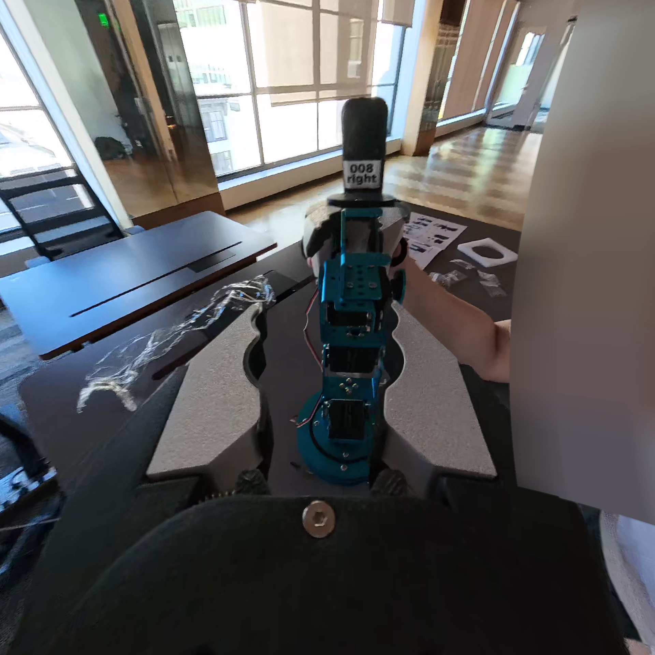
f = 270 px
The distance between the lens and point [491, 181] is 15 feet.
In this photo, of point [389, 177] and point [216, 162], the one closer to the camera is point [216, 162].
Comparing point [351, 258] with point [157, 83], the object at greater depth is point [157, 83].
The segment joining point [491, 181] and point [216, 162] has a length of 14 feet.
